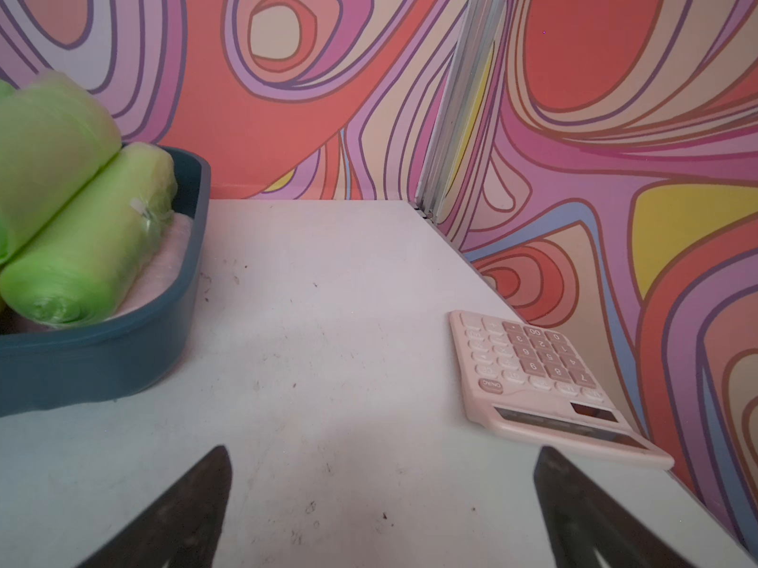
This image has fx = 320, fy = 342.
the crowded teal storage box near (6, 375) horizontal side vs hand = Left.
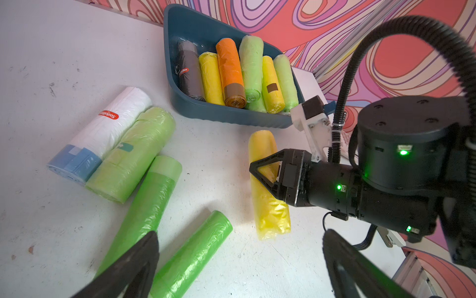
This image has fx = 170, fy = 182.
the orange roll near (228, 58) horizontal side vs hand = Left.
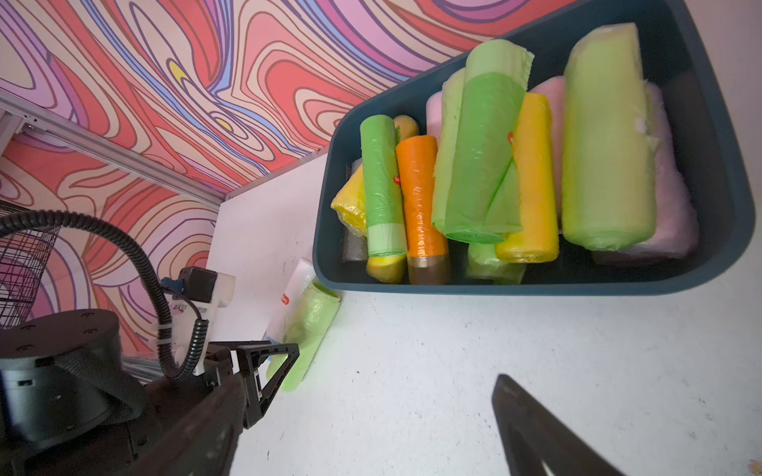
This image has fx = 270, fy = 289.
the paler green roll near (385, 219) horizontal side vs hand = Right.
